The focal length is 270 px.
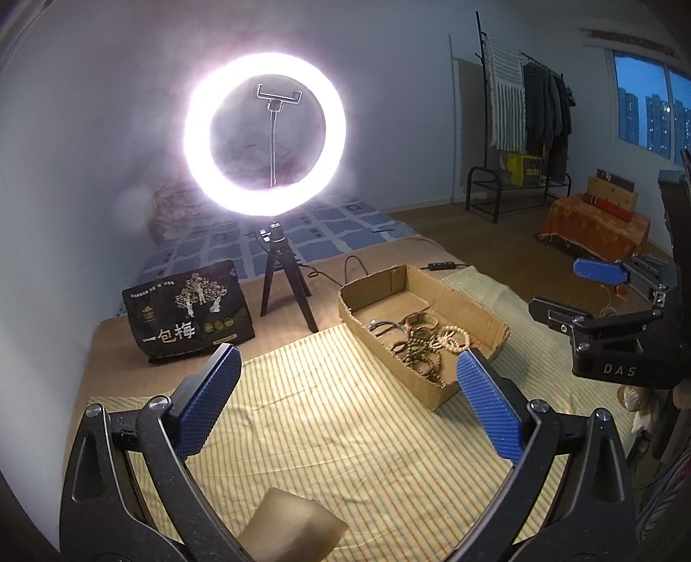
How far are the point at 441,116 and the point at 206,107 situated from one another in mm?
2038

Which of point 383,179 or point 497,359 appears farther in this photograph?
point 383,179

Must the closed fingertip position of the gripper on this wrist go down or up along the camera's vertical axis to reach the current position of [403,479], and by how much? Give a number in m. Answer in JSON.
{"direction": "down", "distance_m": 0.203}

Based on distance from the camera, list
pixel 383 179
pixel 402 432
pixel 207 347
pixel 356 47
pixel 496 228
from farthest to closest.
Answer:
pixel 383 179 > pixel 496 228 > pixel 356 47 > pixel 207 347 > pixel 402 432

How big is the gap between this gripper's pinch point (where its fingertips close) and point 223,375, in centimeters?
6.2

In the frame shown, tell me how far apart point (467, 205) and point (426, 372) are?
1.943 meters

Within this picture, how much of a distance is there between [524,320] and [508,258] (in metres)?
1.039

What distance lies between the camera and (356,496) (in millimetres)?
220

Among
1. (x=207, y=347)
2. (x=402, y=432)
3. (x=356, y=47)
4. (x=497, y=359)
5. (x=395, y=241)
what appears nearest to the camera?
(x=402, y=432)

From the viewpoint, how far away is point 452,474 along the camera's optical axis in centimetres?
22.7

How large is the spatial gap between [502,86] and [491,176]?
83.8 centimetres

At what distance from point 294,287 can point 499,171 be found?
1.966 metres

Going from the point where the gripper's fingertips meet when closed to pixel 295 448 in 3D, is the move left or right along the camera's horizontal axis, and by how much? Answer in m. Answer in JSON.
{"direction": "left", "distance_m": 0.064}

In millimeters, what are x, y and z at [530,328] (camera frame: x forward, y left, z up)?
(412, -350, -106)

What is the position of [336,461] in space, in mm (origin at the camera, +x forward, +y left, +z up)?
(261, 12, -226)

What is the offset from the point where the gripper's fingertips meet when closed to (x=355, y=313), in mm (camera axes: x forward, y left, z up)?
(366, -18, -41)

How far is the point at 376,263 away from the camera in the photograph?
2.191ft

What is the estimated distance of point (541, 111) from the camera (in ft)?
4.637

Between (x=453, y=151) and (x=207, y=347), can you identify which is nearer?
(x=207, y=347)

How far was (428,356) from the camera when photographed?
0.389 m

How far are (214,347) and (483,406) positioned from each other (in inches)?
18.44

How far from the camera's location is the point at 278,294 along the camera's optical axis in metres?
0.587

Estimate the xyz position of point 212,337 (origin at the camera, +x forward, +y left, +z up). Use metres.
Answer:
(0.423, 0.239, -0.116)

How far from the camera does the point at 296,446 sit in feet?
0.920

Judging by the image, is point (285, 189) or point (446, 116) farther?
point (446, 116)

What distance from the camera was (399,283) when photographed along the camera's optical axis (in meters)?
0.536

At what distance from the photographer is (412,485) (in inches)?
8.83
